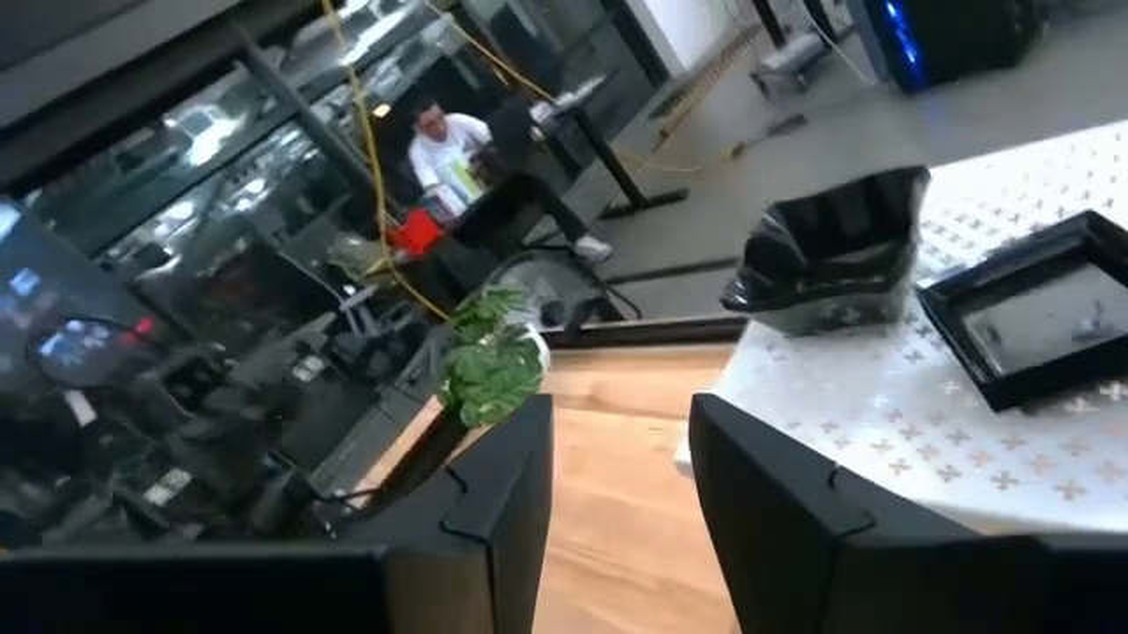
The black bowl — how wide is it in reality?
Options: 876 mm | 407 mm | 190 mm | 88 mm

88 mm

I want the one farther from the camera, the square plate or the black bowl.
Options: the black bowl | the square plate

the black bowl

